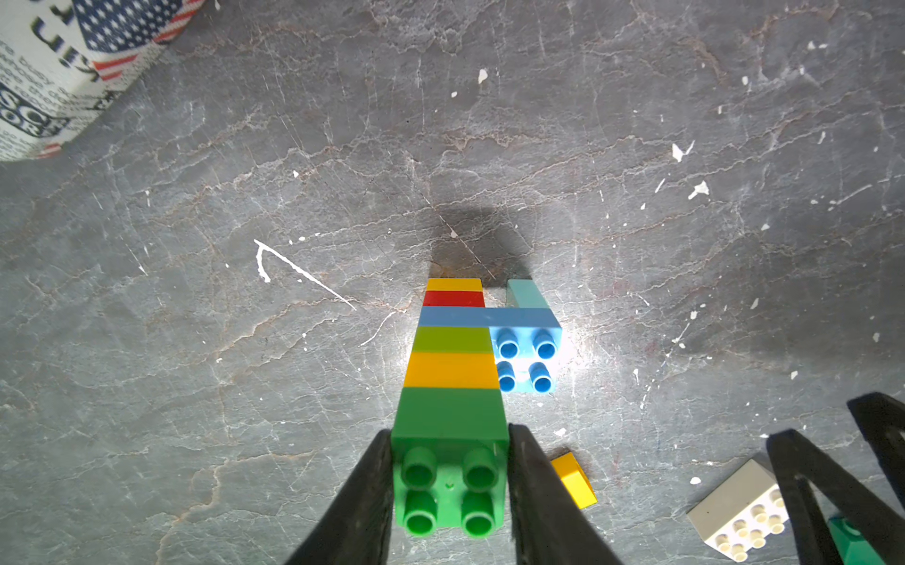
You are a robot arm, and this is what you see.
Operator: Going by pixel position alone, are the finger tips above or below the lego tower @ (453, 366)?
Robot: Below.
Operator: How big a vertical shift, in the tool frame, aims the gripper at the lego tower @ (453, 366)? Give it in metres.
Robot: Up: 0.013 m.
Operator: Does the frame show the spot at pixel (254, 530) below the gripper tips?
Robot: Yes.
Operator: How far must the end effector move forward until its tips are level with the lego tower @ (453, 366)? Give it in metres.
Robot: 0.019 m.
